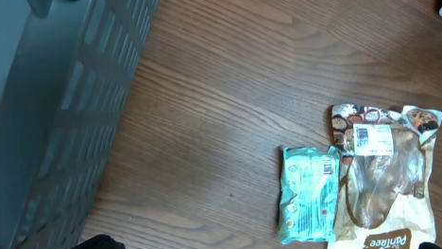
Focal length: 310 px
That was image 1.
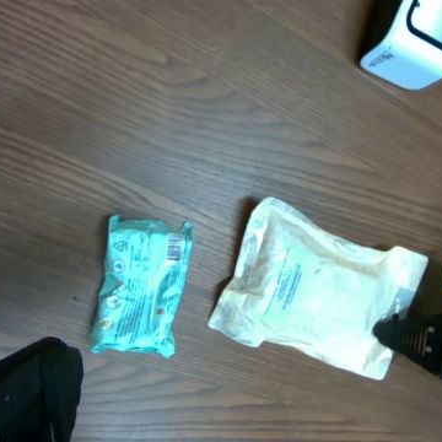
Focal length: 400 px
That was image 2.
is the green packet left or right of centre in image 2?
Left
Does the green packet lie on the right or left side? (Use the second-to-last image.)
Right
